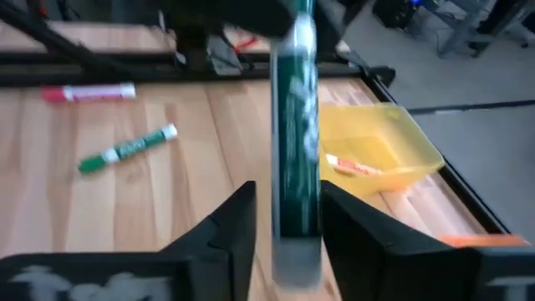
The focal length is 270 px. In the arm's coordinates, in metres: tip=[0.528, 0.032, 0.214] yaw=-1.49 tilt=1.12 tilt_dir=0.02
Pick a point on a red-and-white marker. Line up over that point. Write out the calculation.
Red-and-white marker: at (118, 92)
Going straight down, the gripper lands at: (292, 194)
Offset right in the picture ≈ -0.218 m
Offset up in the picture ≈ 0.285 m
Picture right, in the arm's axes = (cos(yaw), sin(yaw)) = (cos(-1.49), sin(-1.49)) = (0.081, -0.997)
Picture up, in the arm's axes = (-sin(yaw), cos(yaw)) = (0.997, 0.081)
Move = offset right × picture right + offset up × picture up = -0.218 × (0.081, -0.997) + 0.285 × (0.997, 0.081) = (0.266, 0.240) m
Goal = tip + move = (0.528, 0.032) + (0.266, 0.240) = (0.794, 0.272) m
Length of the move = √(0.266² + 0.240²) = 0.358 m
Lined up before the move (within 0.02 m)? 0.358 ≥ 0.02, so no
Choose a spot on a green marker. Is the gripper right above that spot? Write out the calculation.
Green marker: at (94, 163)
Going straight down, the gripper lands at: (292, 194)
Offset right in the picture ≈ -0.197 m
Offset up in the picture ≈ 0.147 m
Picture right, in the arm's axes = (cos(yaw), sin(yaw)) = (cos(-1.49), sin(-1.49)) = (0.081, -0.997)
Picture up, in the arm's axes = (-sin(yaw), cos(yaw)) = (0.997, 0.081)
Move = offset right × picture right + offset up × picture up = -0.197 × (0.081, -0.997) + 0.147 × (0.997, 0.081) = (0.131, 0.208) m
Goal = tip + move = (0.528, 0.032) + (0.131, 0.208) = (0.659, 0.240) m
Length of the move = √(0.131² + 0.208²) = 0.246 m
Lined up (within 0.02 m)? 0.246 ≥ 0.02, so no
